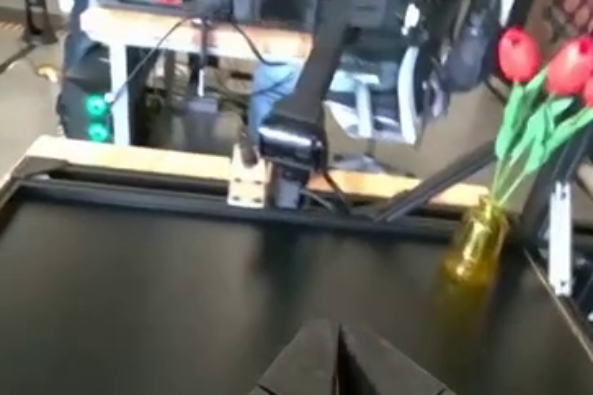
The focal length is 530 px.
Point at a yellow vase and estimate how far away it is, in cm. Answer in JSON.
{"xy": [471, 260], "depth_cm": 67.9}
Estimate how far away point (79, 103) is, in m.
2.134
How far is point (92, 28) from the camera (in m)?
1.617
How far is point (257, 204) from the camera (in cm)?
74.4
